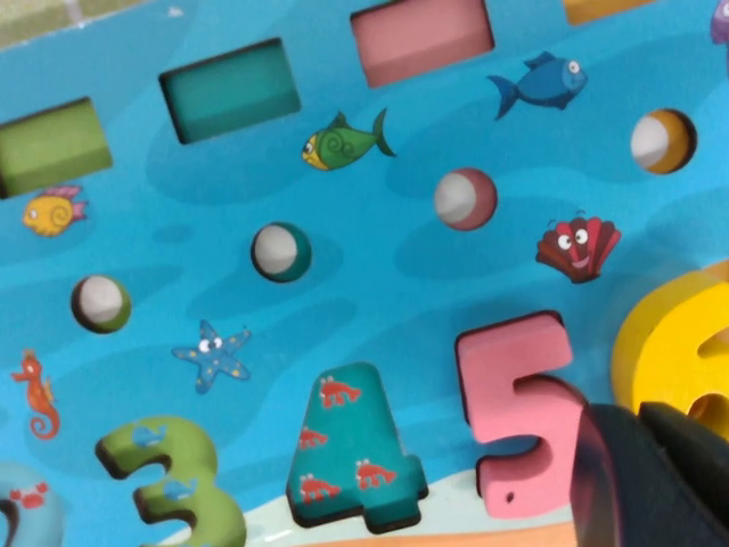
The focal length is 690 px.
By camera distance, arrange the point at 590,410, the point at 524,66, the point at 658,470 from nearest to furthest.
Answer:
the point at 658,470
the point at 590,410
the point at 524,66

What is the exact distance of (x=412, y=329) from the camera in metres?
0.144

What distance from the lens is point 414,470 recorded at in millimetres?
151

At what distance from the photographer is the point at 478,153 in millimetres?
138

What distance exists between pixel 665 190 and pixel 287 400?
0.290 feet

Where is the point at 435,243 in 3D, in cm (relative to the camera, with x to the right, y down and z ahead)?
(1.4, -0.8, 14.1)

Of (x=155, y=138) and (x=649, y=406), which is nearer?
(x=649, y=406)

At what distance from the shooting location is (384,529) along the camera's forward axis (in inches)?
5.98

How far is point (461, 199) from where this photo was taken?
140mm

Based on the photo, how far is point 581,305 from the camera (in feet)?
0.466

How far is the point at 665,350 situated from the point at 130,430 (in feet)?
0.366

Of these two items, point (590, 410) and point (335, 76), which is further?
point (335, 76)

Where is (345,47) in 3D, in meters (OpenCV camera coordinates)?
(-0.004, -0.046, 0.136)

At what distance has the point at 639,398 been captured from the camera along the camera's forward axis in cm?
13.7

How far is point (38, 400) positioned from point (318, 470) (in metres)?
0.062

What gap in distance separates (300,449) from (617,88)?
0.098 meters

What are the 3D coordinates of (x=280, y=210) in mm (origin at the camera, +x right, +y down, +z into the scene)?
(-18, -14, 141)

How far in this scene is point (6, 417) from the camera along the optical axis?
0.496 ft

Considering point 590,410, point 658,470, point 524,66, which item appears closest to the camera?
point 658,470

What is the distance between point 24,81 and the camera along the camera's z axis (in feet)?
0.459

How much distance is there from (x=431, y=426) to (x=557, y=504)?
0.030 metres

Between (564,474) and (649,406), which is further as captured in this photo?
(564,474)

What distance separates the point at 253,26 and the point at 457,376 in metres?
0.081
